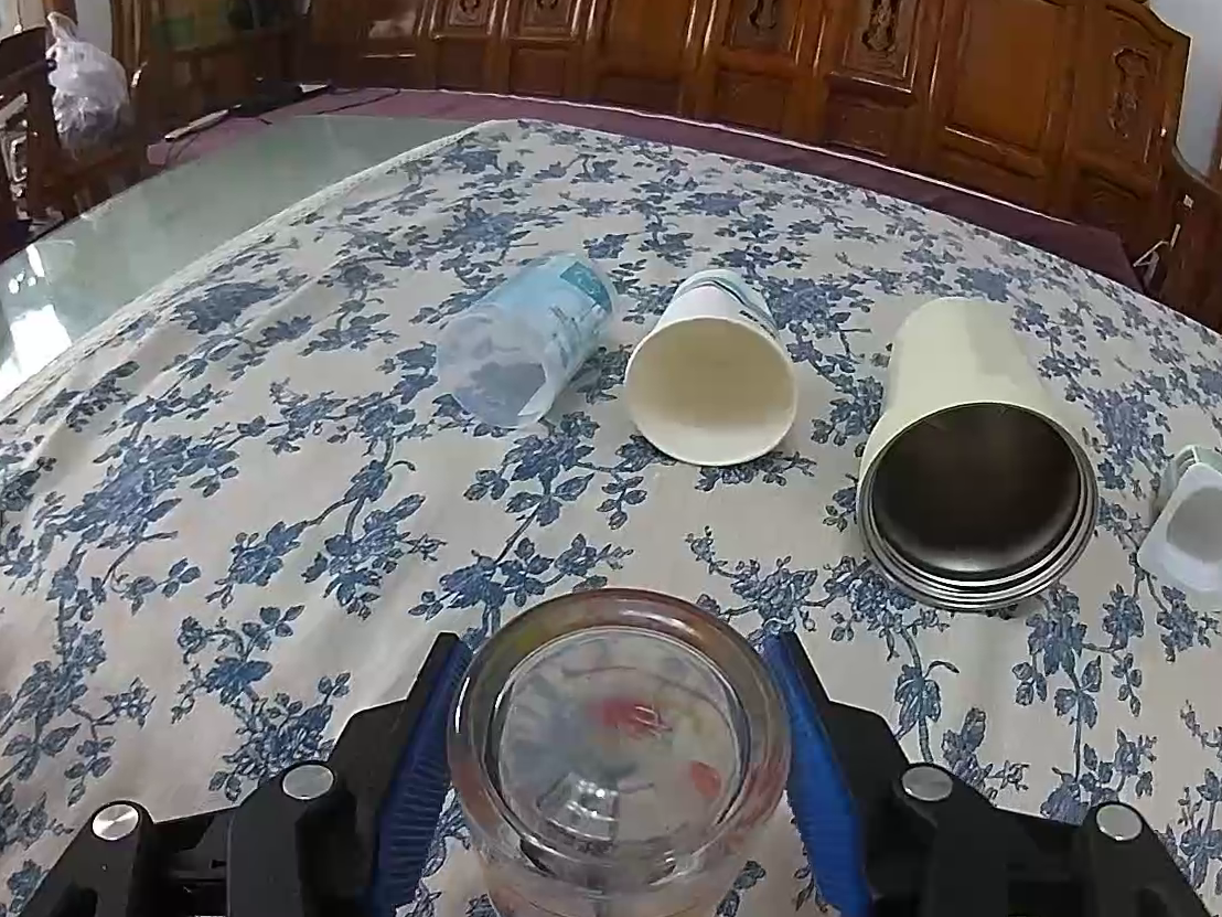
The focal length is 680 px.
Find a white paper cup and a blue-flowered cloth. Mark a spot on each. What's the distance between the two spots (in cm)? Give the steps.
White paper cup: at (715, 379), depth ≈ 27.7 cm
Blue-flowered cloth: at (212, 537), depth ≈ 25.2 cm
Gap in the image plane ≈ 22.3 cm
Depth gap = 27.7 - 25.2 = 2.5 cm
Total distance = sqrt(gap in the image plane^2 + depth gap^2) = sqrt(22.3^2 + 2.5^2) = 22.4 cm
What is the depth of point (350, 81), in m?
1.52
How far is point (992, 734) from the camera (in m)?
0.20
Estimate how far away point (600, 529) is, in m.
0.27
